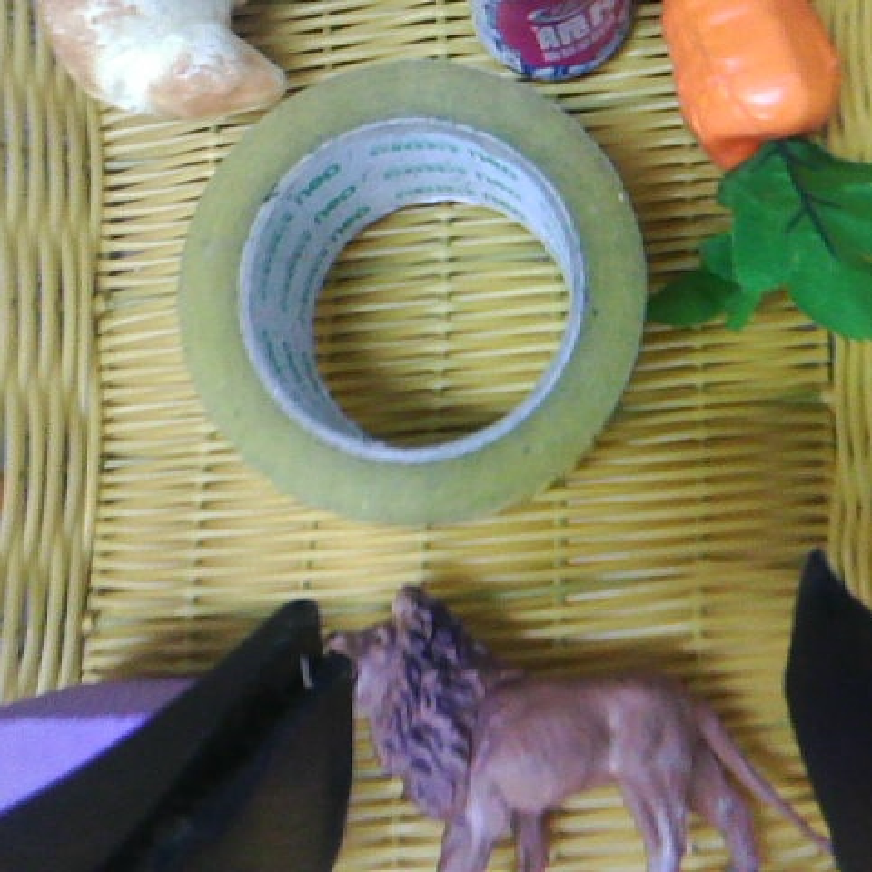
**Measuring x from the photo's centre, increasing to the right, is the bread roll at (169, 59)'s horizontal error positive or negative?**
Negative.

**Does a tool sliding straight from the yellow-green tape roll at (387, 137) to the bread roll at (169, 59) move toward the image's left edge?**
Yes.

